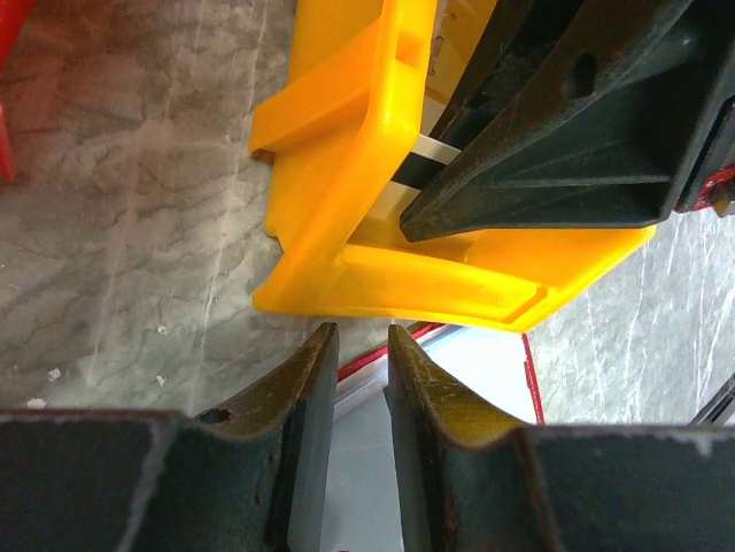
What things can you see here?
A yellow-orange plastic container, a black plastic-looking object, dark gripper fingers, a white item with red edging, and bits of red at the edges, all over a grey veined surface.
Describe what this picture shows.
A close wrist-camera view shows dark gripper fingers near a yellow-orange plastic container with a black object in it, on a grey, marble-patterned surface.
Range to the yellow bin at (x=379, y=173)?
0.091m
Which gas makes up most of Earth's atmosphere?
Nitrogen.
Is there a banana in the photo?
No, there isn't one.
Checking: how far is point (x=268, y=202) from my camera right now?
0.147m
